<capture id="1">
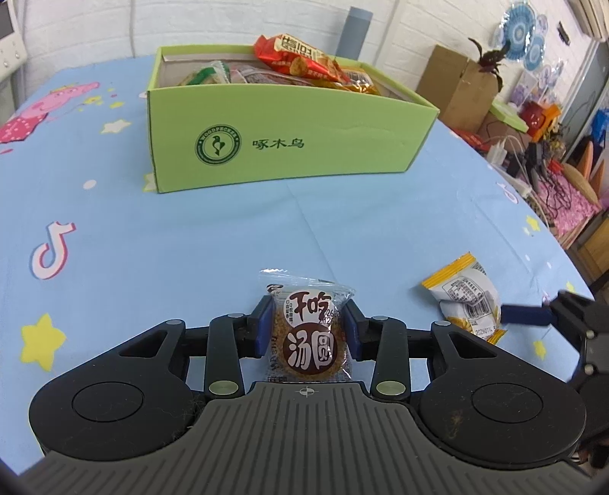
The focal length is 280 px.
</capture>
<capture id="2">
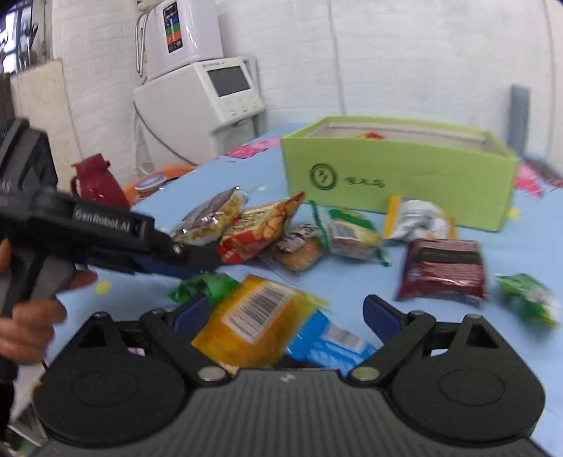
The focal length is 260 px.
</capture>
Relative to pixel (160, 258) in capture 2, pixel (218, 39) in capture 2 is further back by 527 millimetres.
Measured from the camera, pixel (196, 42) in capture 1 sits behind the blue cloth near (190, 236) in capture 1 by 316 millimetres.
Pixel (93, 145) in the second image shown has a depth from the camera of 783 millimetres.
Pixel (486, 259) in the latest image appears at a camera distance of 212 millimetres.
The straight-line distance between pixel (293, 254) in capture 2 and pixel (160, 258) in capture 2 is 117 millimetres.
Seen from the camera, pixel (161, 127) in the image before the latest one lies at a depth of 168 millimetres.
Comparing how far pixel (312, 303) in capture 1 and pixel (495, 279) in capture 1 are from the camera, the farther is pixel (495, 279) in capture 1.
